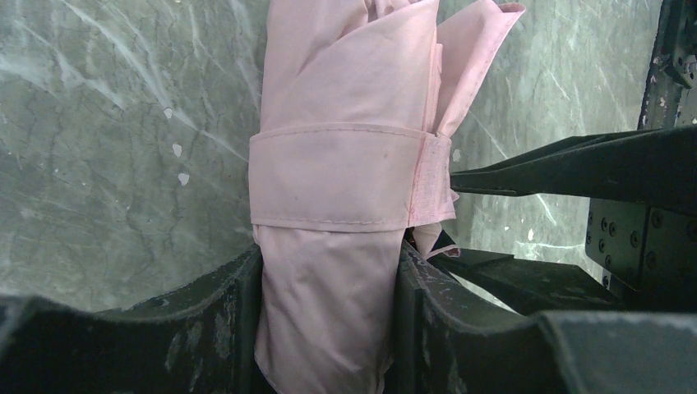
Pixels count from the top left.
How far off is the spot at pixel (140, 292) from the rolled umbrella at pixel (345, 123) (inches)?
About 3.8 inches.

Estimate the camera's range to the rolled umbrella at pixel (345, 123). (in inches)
3.8 inches.

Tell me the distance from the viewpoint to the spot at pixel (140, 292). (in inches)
It's about 5.0 inches away.

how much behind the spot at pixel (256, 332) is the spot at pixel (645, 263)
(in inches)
The gap is 0.9 inches.

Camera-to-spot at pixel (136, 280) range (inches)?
5.0 inches or so.

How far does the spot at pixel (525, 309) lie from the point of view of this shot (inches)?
5.6 inches, roughly.

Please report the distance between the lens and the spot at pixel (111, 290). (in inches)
Around 4.8 inches.

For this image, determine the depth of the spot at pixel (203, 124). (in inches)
The camera is 5.3 inches from the spot at pixel (203, 124).

